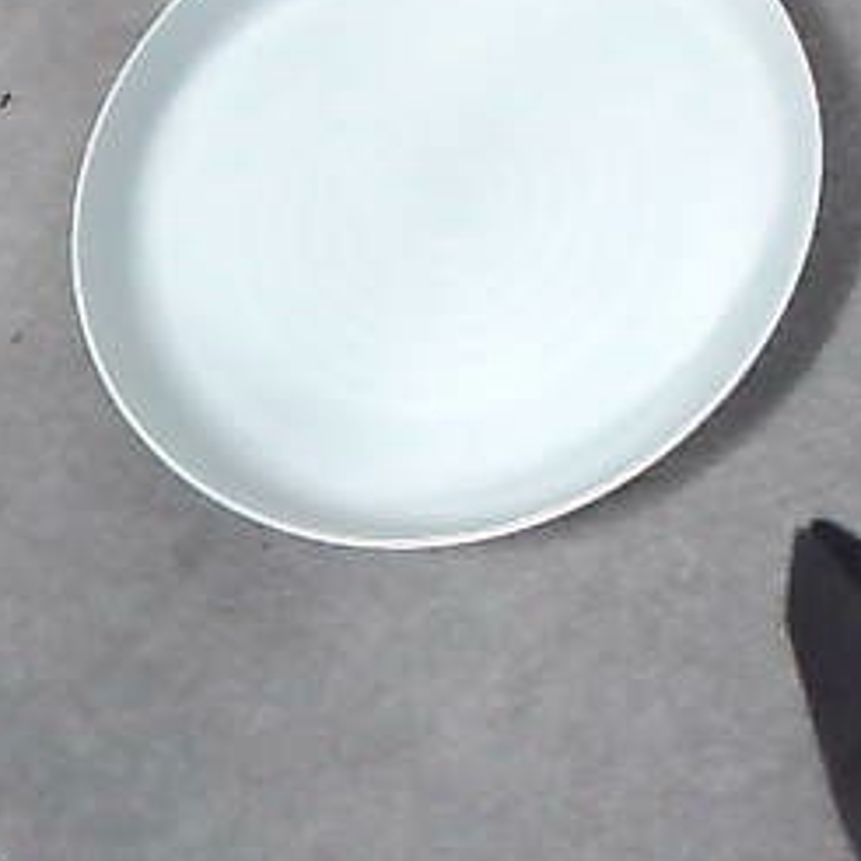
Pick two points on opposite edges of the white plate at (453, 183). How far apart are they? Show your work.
Actual span ≈ 18.4 cm
Edge pixels: (102, 374), (794, 28)
Span in pixels = sqrt((794 - 102)^2 + (374 - 28)^2) = 774 px
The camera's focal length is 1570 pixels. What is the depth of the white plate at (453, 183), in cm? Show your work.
Depth = focal length * actual span / span in pixels = 1570 * 18.4 / 774 = 37.3 cm
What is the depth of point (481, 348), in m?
0.371
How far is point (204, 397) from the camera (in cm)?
38.7
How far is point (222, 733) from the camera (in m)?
0.356
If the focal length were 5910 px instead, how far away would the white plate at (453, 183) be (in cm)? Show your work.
Depth = focal length * actual span / span in pixels = 5910 * 18.4 / 774 = 140.5 cm
